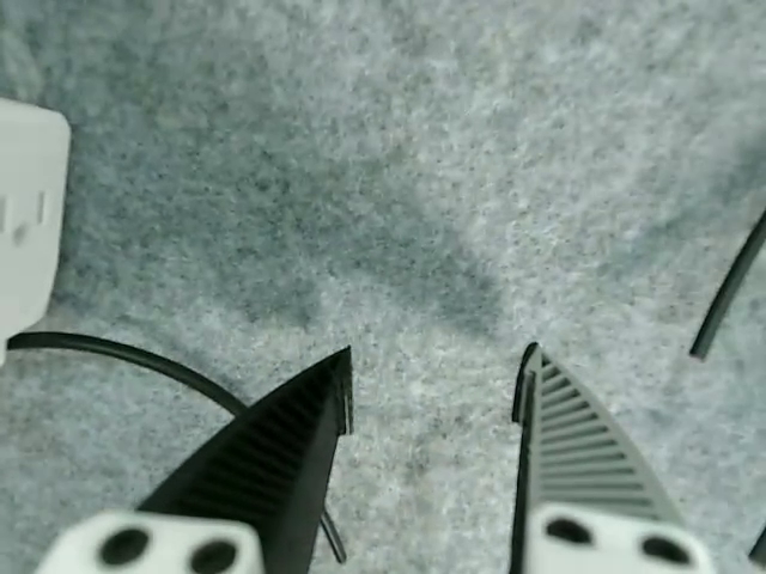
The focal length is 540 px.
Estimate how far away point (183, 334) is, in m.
0.133
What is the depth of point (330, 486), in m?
0.149
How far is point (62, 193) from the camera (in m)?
0.116
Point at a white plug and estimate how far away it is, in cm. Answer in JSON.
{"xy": [36, 134], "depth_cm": 10.3}
